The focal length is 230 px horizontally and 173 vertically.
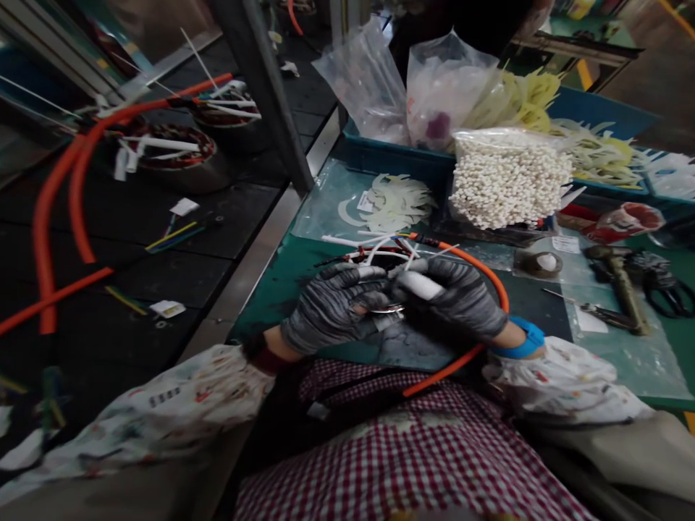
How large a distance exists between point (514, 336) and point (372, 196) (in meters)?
0.370

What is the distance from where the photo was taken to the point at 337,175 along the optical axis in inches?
18.38

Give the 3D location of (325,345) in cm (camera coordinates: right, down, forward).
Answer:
(-2.3, 12.5, 25.9)

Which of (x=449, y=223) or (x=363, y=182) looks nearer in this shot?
(x=449, y=223)

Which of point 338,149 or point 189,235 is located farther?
point 338,149

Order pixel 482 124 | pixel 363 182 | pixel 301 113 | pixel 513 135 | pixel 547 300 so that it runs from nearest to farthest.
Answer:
pixel 513 135
pixel 482 124
pixel 547 300
pixel 363 182
pixel 301 113

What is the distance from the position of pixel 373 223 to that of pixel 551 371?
35.0 cm

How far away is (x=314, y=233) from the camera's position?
400 millimetres

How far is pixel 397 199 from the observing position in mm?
410

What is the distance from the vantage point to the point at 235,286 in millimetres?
379

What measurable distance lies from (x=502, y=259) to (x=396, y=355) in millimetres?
286

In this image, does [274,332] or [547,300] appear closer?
[274,332]

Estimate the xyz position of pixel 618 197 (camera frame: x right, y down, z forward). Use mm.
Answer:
(510, -160, 352)

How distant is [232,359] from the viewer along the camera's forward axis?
265mm

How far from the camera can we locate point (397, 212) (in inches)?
15.83

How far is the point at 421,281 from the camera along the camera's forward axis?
215mm

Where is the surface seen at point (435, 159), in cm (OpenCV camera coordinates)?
(15.8, -24.0, 38.8)

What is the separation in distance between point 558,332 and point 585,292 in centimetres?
12.4

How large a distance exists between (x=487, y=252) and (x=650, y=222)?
0.324 meters

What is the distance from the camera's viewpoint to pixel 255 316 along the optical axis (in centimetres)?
35.4

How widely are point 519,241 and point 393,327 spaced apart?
1.005 ft

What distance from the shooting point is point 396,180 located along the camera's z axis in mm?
439

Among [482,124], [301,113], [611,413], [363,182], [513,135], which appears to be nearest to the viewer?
[611,413]
